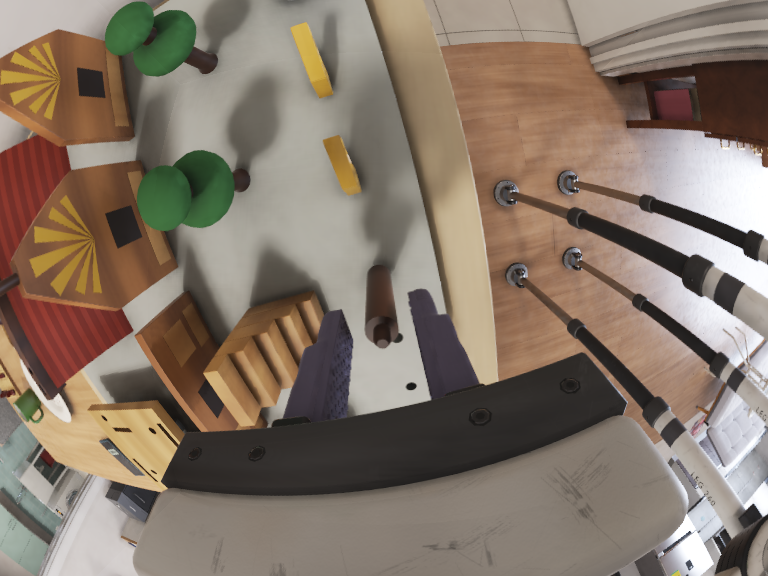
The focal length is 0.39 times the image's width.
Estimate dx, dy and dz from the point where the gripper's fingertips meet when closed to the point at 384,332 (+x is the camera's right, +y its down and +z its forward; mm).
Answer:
(3, 5, -21)

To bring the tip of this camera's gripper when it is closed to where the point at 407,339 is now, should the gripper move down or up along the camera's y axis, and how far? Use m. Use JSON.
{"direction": "down", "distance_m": 0.024}

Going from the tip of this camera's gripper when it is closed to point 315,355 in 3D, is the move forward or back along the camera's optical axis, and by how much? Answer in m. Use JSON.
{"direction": "back", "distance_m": 0.038}

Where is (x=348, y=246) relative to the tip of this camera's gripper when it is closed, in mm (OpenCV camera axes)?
(-21, -42, 42)

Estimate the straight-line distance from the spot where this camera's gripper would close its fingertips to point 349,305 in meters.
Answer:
0.06

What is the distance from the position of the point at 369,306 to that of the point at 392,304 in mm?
12

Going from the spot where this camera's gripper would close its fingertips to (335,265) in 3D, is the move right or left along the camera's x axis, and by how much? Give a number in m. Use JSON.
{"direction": "left", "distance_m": 0.030}

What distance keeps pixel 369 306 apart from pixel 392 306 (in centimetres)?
1.1

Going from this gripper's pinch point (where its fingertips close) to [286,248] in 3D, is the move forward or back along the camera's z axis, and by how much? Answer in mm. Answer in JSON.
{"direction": "forward", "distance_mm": 41}

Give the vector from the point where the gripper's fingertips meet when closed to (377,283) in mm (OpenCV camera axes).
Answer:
(-1, -17, 19)

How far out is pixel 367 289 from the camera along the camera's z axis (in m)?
0.17

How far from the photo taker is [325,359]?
111 millimetres

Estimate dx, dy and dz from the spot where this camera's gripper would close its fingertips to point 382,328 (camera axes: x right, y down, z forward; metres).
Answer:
(0.002, 0.003, -0.018)

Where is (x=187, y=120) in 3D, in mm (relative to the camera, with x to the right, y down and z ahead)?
(-133, -114, 152)

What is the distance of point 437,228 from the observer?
0.21m

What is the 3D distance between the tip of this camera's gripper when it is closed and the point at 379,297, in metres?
0.01

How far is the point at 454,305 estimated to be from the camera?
0.24 m

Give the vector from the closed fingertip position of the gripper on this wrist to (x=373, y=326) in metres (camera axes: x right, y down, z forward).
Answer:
(-0.003, 0.003, -0.014)

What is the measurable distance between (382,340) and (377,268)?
7.4cm

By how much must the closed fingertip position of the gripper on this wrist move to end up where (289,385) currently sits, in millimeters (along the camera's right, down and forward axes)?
(-59, 49, 30)
